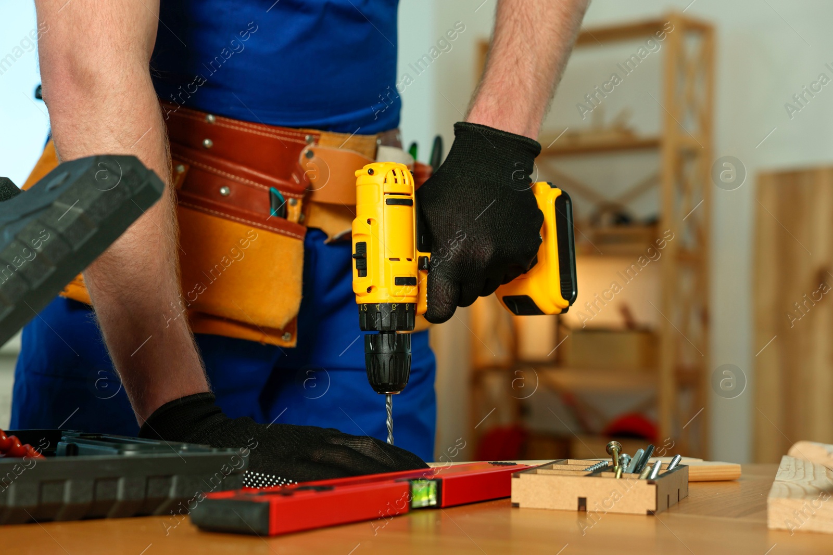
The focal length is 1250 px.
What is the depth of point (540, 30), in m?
1.244
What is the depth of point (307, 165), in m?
1.227
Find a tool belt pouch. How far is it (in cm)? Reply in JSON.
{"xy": [236, 250], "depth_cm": 118.9}
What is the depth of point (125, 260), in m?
0.992
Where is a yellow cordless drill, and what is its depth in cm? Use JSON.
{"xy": [410, 267], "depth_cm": 109.6}
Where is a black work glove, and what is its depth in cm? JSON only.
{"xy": [277, 442], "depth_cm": 92.2}
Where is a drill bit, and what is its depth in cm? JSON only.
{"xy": [389, 417], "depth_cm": 110.4}
